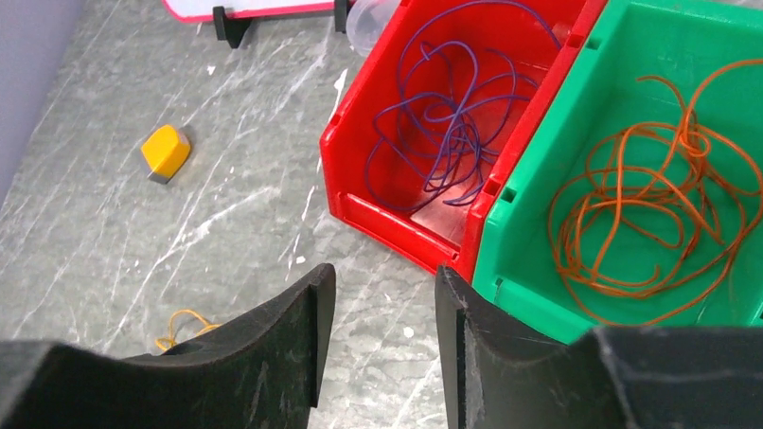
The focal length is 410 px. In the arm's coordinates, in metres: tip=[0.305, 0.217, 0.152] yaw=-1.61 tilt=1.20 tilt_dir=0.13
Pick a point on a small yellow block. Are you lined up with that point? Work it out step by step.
Small yellow block: pixel (166, 147)
Where the gripper would land, going straight down: (475, 311)
Error right in the image ≈ -0.302 m
Error up in the image ≈ 0.170 m
Image right, in the arm's axes = (cos(yaw), sin(yaw)) = (cos(-1.61), sin(-1.61)) = (-0.039, -0.999)
Image up, in the arm's axes = (-sin(yaw), cos(yaw)) = (0.999, -0.039)
Move = error right · image right + error up · image up = -0.302 · (-0.039, -0.999) + 0.170 · (0.999, -0.039) = (0.182, 0.295) m
Goal = tip + move = (0.305, 0.217) + (0.182, 0.295) = (0.487, 0.512) m
Length of the move = √(0.182² + 0.295²) = 0.347 m
Lined up (within 0.02 m)? 0.347 ≥ 0.02, so no
